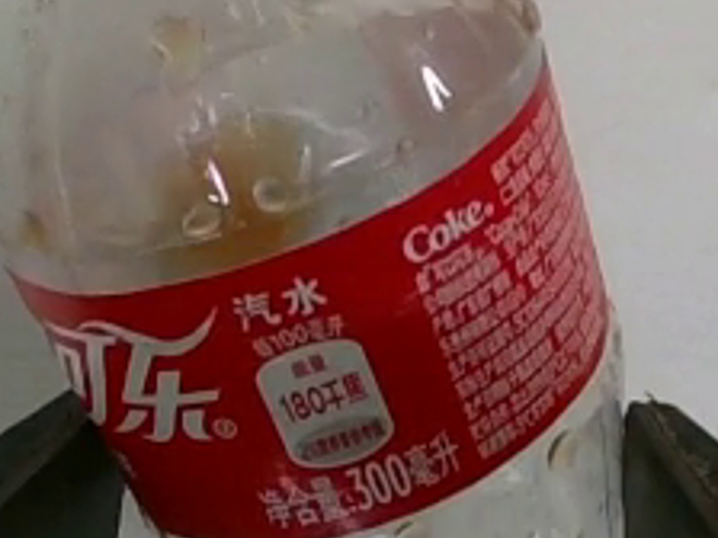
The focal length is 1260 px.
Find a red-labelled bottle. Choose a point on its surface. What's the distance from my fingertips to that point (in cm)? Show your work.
Where the fingertips would meet: pixel (369, 426), depth ≈ 14.9 cm
Red-labelled bottle: pixel (286, 209), depth ≈ 11.1 cm
Ahead = object depth - fingertip depth = 11.1 - 14.9 = -3.8 cm
Right of the fingertips ≈ -0.6 cm
Down from the fingertips ≈ -2.3 cm
Distance = √(ahead² + right² + down²) = √((-3.8)² + (-0.6)² + (-2.3)²) = 4.5 cm
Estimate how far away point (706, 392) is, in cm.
25.4
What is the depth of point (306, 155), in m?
0.11
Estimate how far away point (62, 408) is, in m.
0.14
